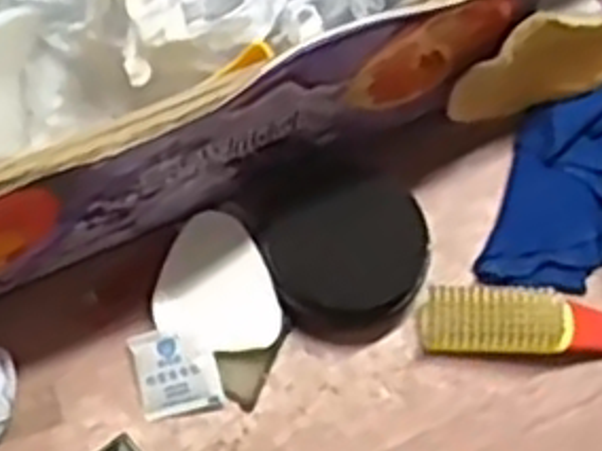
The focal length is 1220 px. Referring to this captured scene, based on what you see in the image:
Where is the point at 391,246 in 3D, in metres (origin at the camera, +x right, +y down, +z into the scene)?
(0.049, 0.012, 0.674)

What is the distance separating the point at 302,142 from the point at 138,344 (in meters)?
0.142

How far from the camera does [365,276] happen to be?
65.9 centimetres

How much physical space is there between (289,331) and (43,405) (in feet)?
0.456

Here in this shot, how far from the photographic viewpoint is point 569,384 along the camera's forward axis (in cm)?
67.1

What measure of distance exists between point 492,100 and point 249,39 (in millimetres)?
144

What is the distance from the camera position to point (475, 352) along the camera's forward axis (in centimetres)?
67.3

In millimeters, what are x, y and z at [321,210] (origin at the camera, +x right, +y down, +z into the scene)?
(11, -8, 680)

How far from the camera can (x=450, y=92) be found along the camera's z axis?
0.699 meters

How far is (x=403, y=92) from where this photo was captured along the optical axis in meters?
0.678

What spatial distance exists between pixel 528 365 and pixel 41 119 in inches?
11.75

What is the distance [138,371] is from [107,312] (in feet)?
0.126

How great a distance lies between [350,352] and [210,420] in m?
0.088

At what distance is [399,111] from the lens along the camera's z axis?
0.699 m

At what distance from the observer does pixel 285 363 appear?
26.27 inches

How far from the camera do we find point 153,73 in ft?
2.102

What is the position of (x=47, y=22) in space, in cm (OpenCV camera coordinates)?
(-13.4, -10.7, 64.9)

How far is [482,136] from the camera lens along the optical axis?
2.490 feet
